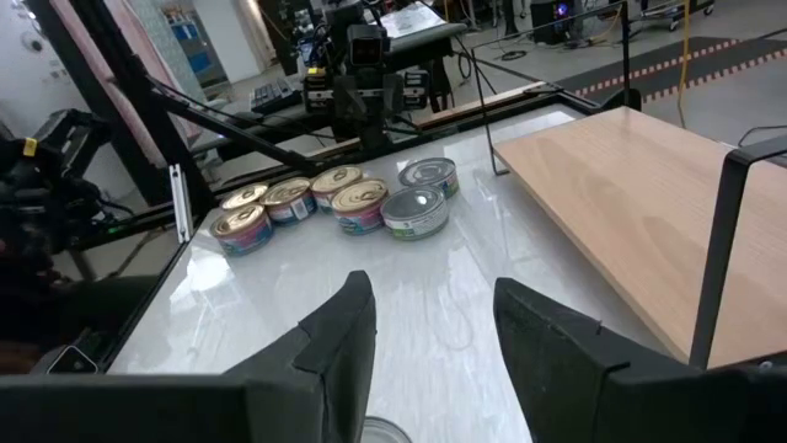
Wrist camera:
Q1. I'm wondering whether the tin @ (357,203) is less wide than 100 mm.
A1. Yes

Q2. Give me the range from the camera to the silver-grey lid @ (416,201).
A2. 516 mm

